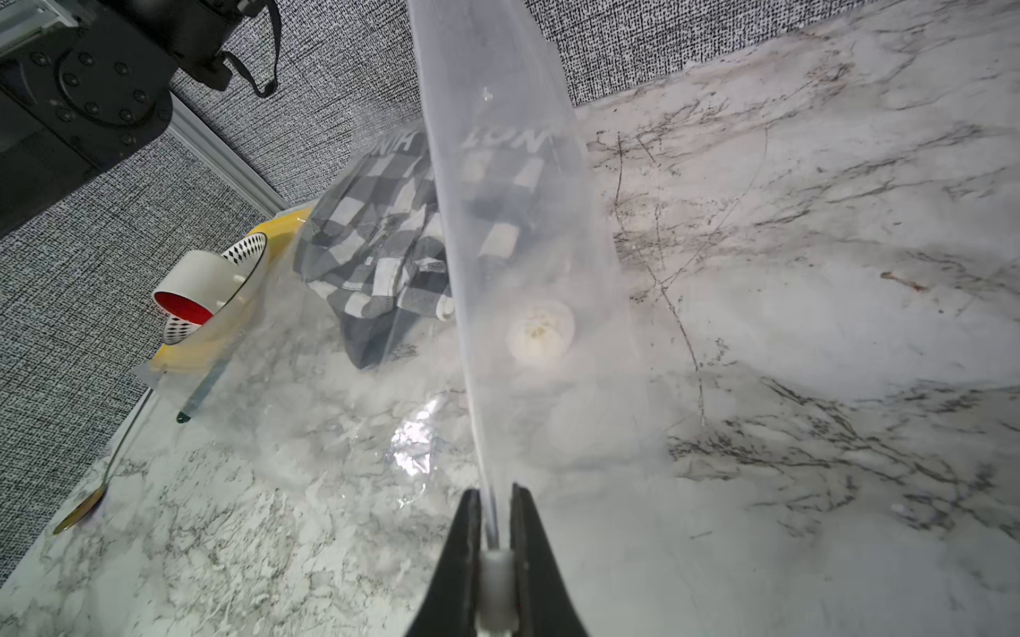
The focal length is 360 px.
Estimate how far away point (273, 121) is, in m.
0.676
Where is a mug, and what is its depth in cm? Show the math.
Pixel: (200, 284)
Edge pixels: (174, 315), (224, 256)
Apparent span = sqrt((224 - 174)^2 + (315 - 256)^2) = 77 px
Real span: about 11.1 cm
Depth = focal length * real span / apparent span = 360 * 11.1 / 77 = 51.9 cm
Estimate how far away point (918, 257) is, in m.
0.192
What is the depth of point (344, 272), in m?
0.371
